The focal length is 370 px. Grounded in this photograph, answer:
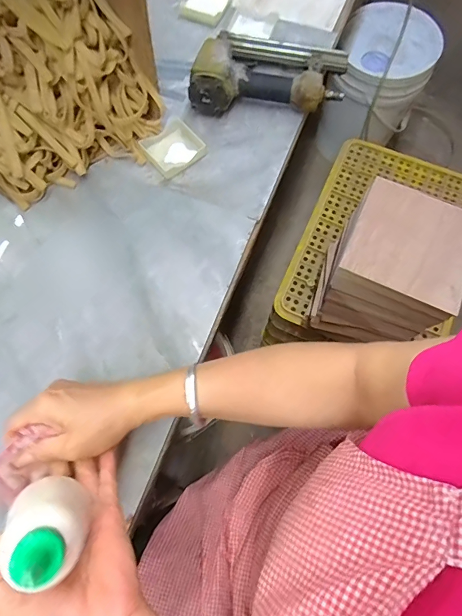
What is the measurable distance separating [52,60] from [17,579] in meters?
0.540

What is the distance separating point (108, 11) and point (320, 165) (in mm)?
997

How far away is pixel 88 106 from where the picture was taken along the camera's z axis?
0.503 m

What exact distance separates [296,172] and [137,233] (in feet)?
3.033

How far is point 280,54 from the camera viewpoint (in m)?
0.588

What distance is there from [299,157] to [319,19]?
0.635m

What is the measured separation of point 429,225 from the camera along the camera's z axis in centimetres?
57.9

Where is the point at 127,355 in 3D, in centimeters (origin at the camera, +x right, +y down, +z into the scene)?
(-12.8, 5.9, 46.2)

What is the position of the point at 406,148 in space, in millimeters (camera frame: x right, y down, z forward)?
(657, -596, 1390)

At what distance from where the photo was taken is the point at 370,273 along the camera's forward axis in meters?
0.546

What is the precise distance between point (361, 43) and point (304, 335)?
2.800 ft

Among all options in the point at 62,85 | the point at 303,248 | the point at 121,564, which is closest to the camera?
the point at 121,564

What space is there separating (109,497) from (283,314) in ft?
2.039

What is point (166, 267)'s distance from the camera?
0.492 meters

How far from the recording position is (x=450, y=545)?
171 mm

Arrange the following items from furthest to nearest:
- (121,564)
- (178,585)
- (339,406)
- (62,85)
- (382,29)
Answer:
1. (382,29)
2. (62,85)
3. (178,585)
4. (339,406)
5. (121,564)

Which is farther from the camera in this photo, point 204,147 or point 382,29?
point 382,29

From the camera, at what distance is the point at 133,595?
271 millimetres

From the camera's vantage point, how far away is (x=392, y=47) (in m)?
1.024

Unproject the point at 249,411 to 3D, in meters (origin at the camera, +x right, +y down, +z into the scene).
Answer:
(0.017, 0.095, 0.340)

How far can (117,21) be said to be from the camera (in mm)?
477

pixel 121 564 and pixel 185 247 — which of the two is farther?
pixel 185 247
